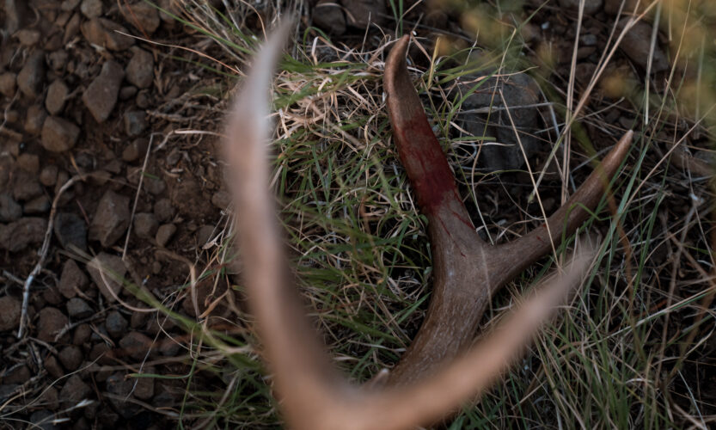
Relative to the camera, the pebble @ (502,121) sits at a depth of 715 millimeters.
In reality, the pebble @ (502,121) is 65 millimeters wide.
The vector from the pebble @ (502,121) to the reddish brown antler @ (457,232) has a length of 129 millimeters.
